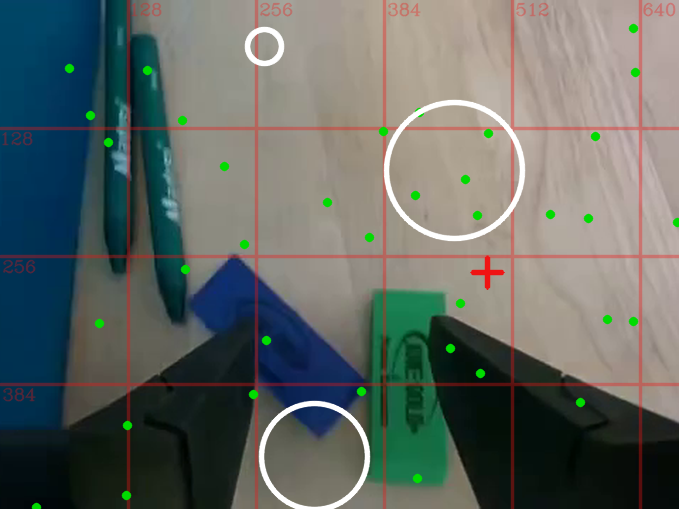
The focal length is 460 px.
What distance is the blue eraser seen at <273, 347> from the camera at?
0.111 m

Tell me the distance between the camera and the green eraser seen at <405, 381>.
0.114 m

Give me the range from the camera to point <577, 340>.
0.123 m

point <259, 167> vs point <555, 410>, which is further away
Point <259, 167>

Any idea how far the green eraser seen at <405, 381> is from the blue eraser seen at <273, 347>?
0.033 m

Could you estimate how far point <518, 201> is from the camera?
0.128 m

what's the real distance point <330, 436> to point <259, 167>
0.071 m

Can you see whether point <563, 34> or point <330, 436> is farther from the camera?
Point <563, 34>

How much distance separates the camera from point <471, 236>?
0.125 m

